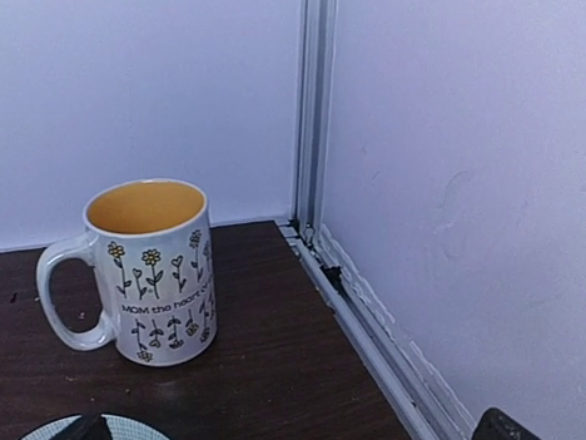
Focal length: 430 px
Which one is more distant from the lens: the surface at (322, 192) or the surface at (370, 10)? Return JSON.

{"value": "surface at (322, 192)"}

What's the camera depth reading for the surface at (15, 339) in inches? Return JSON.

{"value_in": 11.9}

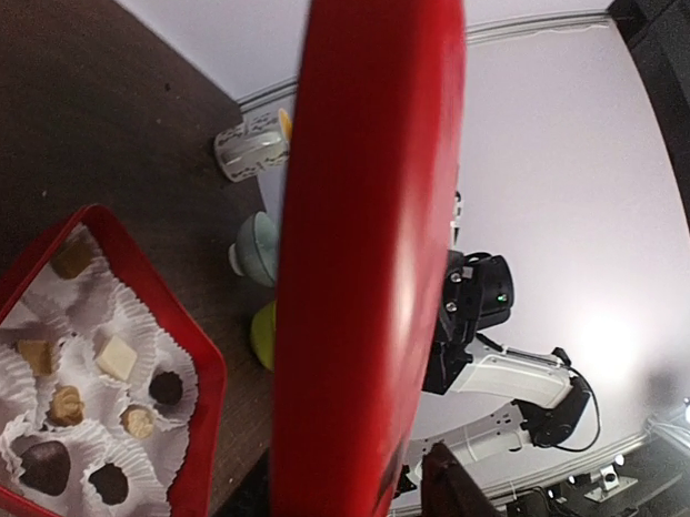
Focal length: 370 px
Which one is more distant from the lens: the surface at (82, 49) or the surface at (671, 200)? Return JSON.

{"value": "surface at (671, 200)"}

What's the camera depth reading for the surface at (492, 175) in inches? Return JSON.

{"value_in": 28.6}

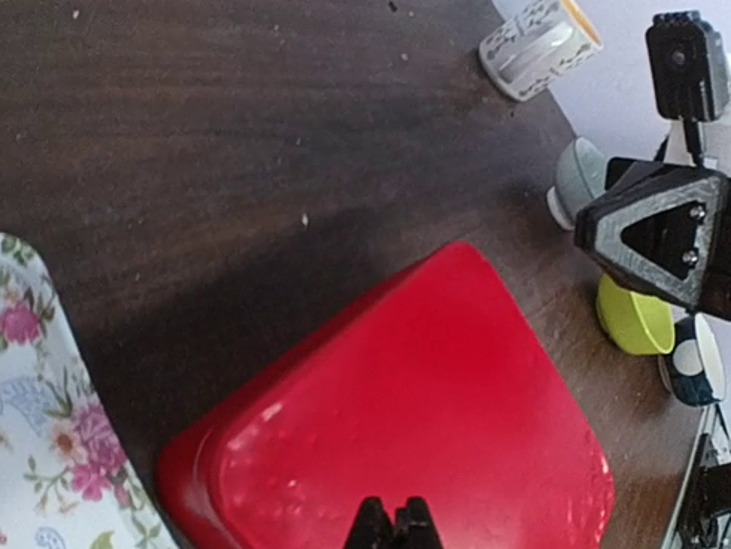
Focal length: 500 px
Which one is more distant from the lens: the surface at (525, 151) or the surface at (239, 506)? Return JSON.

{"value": "surface at (525, 151)"}

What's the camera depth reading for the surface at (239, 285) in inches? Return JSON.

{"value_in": 9.2}

